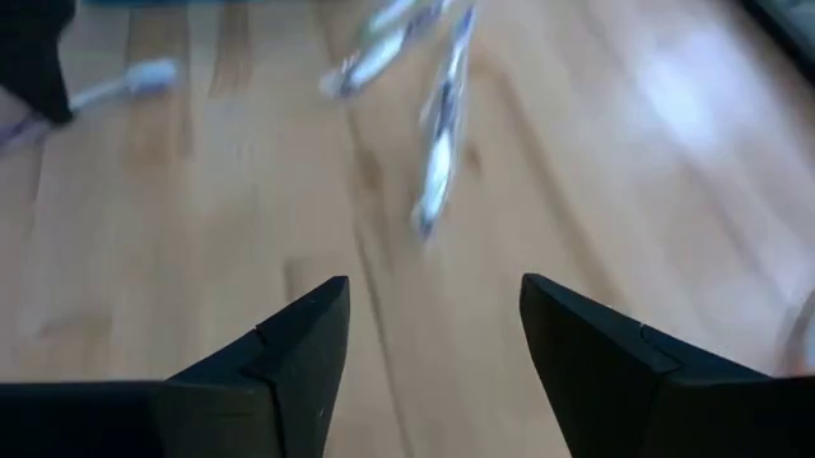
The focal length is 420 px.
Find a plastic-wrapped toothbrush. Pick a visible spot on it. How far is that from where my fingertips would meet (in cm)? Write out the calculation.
Where the fingertips would meet: at (445, 296), depth ≈ 10.9 cm
Plastic-wrapped toothbrush: at (442, 113), depth ≈ 27.3 cm
Forward = object depth − fingertip depth = 27.3 − 10.9 = 16.4 cm
Right of the fingertips ≈ 1.4 cm
Down from the fingertips ≈ -9.2 cm
Total distance = √(forward² + right² + down²) = √(16.4² + 1.4² + (-9.2)²) = 18.9 cm
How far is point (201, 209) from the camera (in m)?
0.240
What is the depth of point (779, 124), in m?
0.297
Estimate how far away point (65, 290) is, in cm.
21.5
